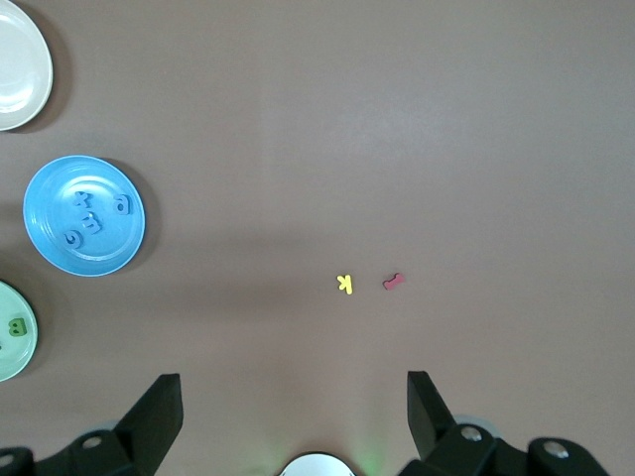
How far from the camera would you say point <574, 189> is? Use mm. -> approximately 620 mm
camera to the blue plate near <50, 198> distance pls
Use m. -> approximately 0.627 m
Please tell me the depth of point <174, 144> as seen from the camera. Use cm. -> approximately 62.0 cm
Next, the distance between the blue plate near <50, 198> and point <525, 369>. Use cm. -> approximately 86.4 cm
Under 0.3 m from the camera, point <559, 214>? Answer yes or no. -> no
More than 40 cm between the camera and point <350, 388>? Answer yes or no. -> yes
